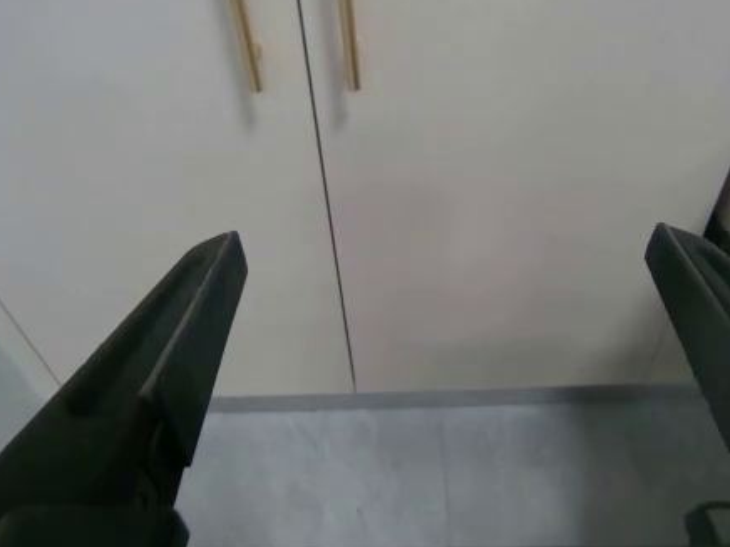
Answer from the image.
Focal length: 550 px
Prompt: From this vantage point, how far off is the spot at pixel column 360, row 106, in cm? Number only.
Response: 46

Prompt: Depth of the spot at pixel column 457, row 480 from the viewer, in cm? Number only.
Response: 73

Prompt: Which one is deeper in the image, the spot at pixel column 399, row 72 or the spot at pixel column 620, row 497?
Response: spot at pixel column 620, row 497

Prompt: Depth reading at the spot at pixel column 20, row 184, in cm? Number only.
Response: 52

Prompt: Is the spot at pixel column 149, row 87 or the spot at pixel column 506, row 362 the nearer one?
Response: spot at pixel column 149, row 87

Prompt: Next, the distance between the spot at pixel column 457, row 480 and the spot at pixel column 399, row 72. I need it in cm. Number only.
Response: 54

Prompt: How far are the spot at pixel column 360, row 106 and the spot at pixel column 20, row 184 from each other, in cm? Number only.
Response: 33

